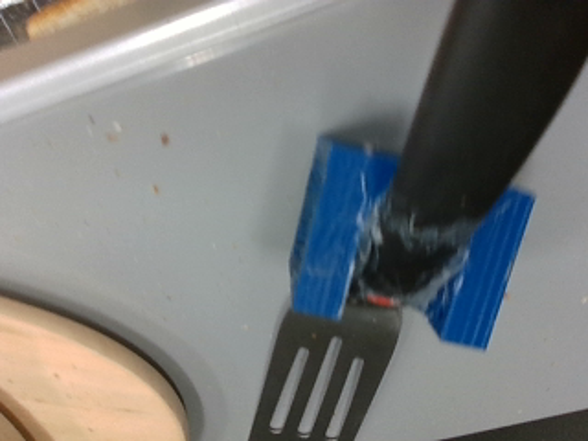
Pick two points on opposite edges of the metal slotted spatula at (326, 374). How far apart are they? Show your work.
Real size ≈ 4.2 cm
Endpoints: (272, 360), (377, 389)
Apparent size = √((377 − 272)² + (389 − 360)²) = 109 px
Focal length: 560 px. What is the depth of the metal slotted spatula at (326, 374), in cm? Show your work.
Distance from the camera = focal length × real size / apparent size = 560 × 4.2 / 109 = 21.6 cm
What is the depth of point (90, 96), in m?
0.16
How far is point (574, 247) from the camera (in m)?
0.18
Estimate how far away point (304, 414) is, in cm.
22.4
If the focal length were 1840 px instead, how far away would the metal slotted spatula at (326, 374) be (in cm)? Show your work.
Distance from the camera = focal length × real size / apparent size = 1840 × 4.2 / 109 = 70.9 cm
